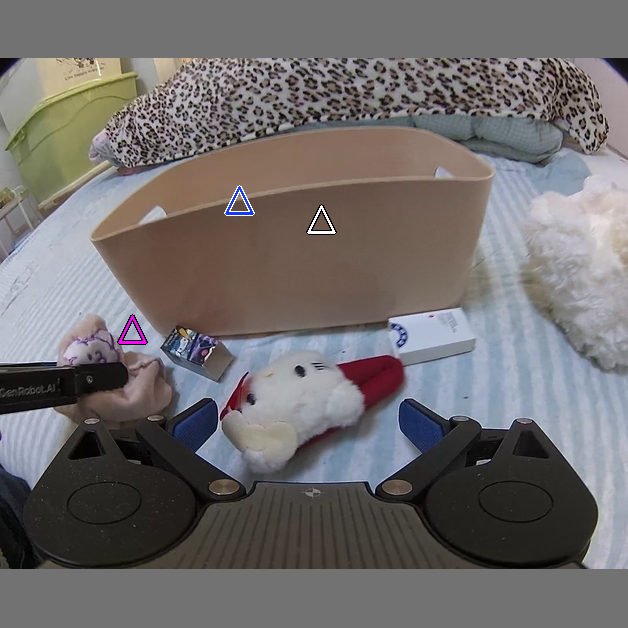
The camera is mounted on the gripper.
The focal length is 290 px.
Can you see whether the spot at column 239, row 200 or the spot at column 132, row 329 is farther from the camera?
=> the spot at column 132, row 329
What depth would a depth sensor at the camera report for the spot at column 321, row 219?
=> 14.5cm
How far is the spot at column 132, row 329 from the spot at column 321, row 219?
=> 22.4cm
